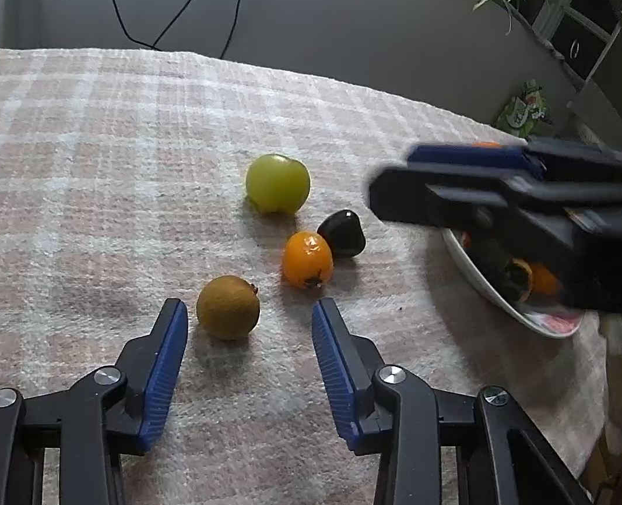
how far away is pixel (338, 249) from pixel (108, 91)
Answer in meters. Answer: About 0.188 m, straight-line.
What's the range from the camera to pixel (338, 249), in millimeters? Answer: The camera is 185 mm from pixel (338, 249).
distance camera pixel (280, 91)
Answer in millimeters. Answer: Close to 285 mm.
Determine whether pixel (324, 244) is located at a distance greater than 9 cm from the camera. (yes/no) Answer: yes
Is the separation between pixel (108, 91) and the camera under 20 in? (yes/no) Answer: yes
